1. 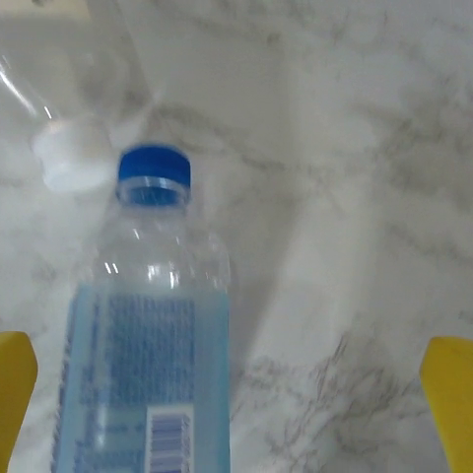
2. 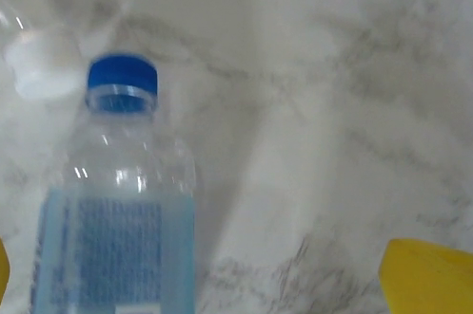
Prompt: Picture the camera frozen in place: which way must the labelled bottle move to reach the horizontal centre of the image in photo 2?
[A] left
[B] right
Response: [B] right

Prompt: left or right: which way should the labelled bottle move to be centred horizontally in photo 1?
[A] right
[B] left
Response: [A] right

